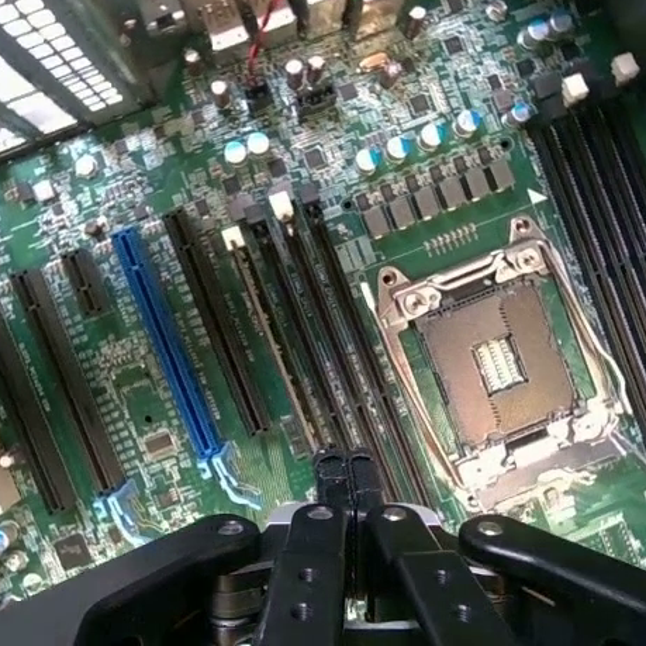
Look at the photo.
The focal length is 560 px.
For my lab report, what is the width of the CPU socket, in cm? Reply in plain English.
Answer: Width-wise, the CPU socket comes in at 7.7 cm.
